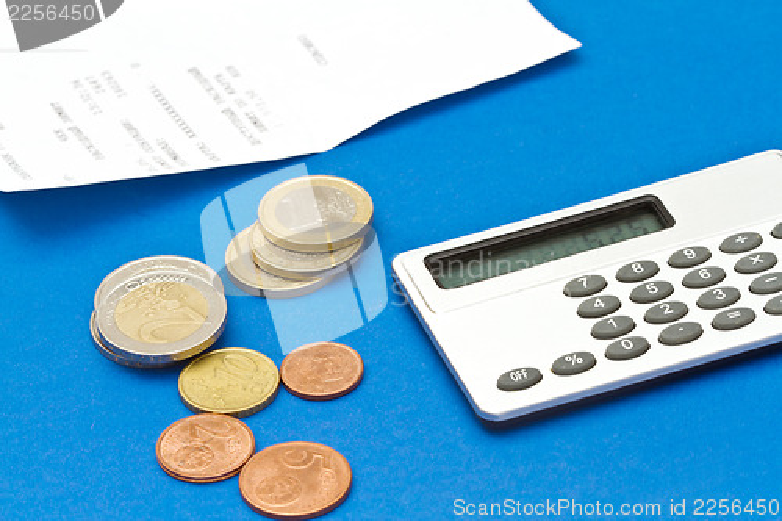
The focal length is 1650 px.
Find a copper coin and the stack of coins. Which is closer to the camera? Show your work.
Copper coin: at (296, 481), depth ≈ 29.7 cm
Stack of coins: at (301, 237), depth ≈ 33.4 cm
Compare the depths: 29.7 < 33.4
Answer: copper coin
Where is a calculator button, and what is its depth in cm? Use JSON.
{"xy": [652, 291], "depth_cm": 31.6}
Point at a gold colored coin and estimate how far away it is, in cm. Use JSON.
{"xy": [315, 213], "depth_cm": 34.0}
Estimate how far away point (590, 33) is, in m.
0.40
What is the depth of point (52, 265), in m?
0.34
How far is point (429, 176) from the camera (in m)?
0.36
